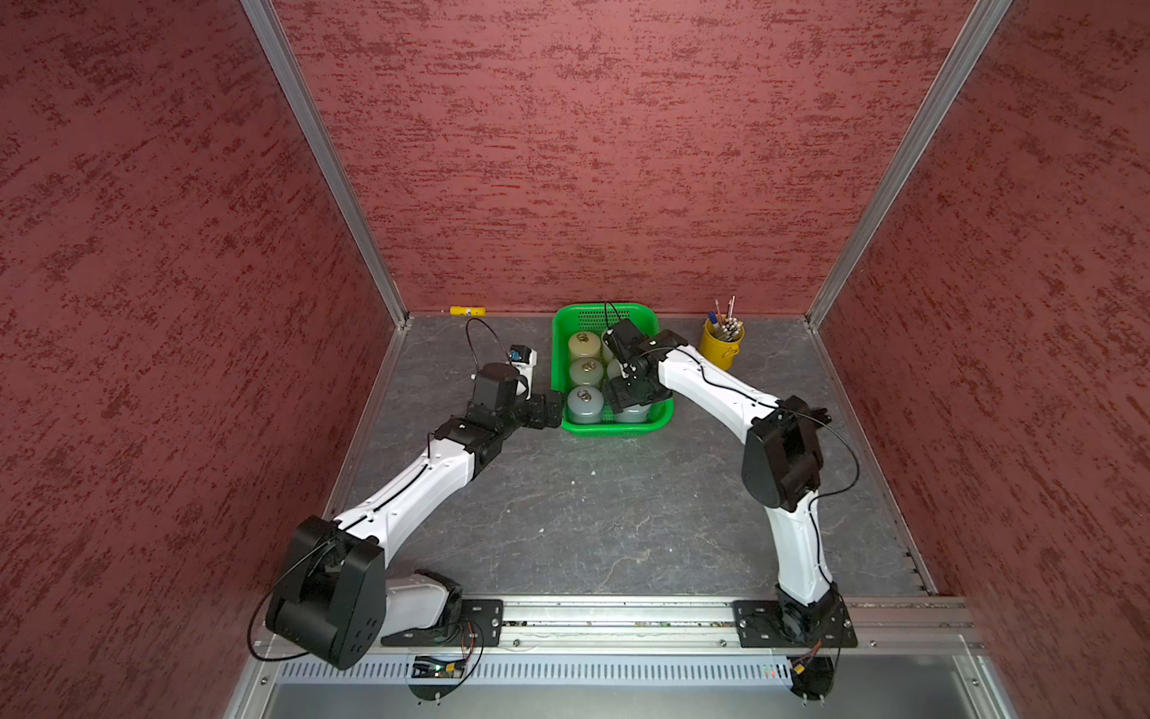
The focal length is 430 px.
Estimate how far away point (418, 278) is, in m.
1.177
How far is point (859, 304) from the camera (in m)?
1.083
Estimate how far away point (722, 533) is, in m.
0.862
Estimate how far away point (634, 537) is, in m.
0.854
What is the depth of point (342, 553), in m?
0.452
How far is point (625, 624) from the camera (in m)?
0.770
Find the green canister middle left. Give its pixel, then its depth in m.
(585, 371), 0.997 m
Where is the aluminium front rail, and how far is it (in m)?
(566, 622), 0.768 m
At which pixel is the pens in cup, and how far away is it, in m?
(728, 328), 0.976 m
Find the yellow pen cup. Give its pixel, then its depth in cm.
(723, 352), 105.1 cm
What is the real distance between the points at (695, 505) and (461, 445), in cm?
52.8
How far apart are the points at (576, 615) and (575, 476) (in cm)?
25.9
